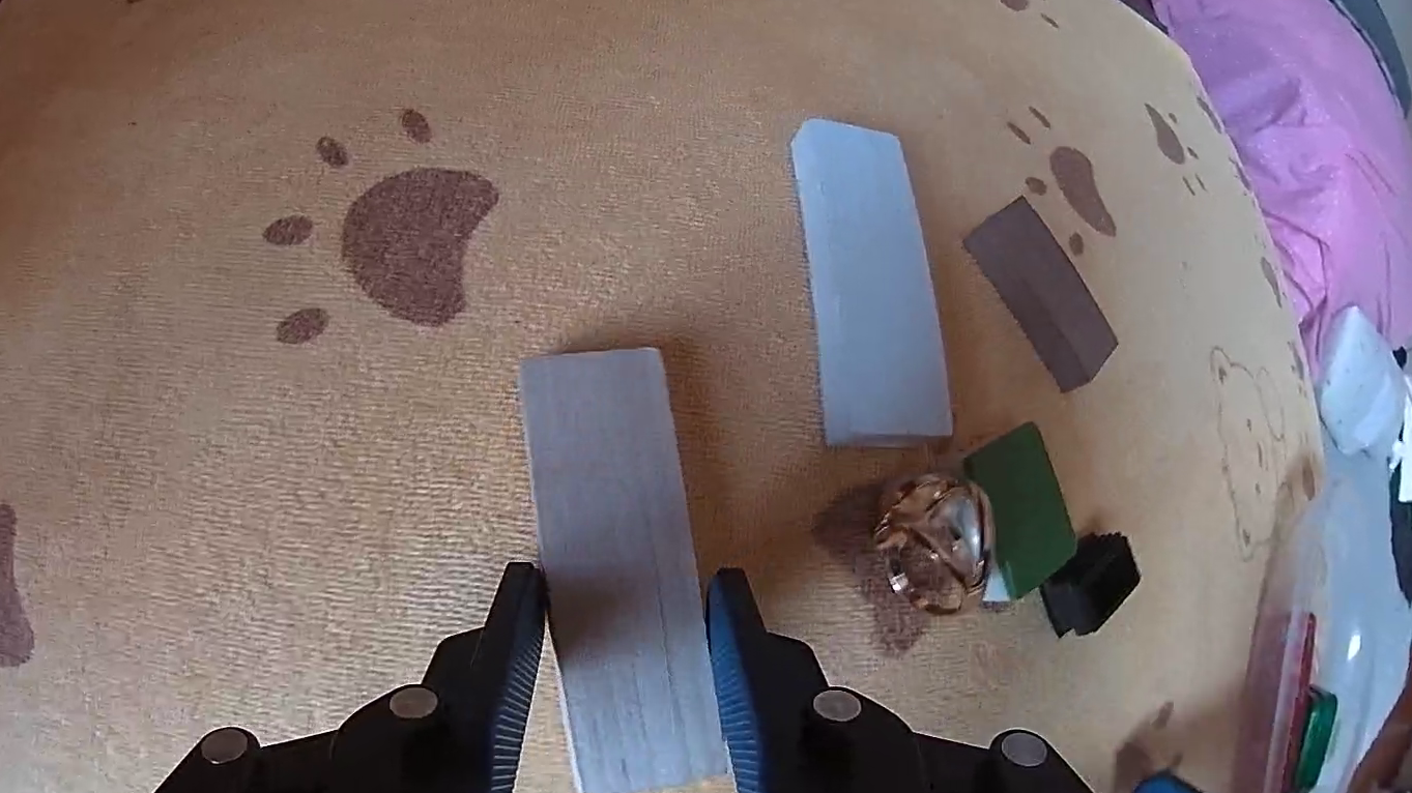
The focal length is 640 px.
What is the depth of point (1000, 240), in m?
0.162
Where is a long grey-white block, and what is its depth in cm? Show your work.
Location: (610, 504)
Edge pixels: (547, 583), (695, 559)
Size in the image = √((695 - 547)² + (583 - 559)²) = 150 px
True size ≈ 2.8 cm
Depth = focal length × true size / size in the image = 640 × 2.8 / 150 = 11.9 cm
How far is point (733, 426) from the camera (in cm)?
14.8
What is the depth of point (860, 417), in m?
0.138
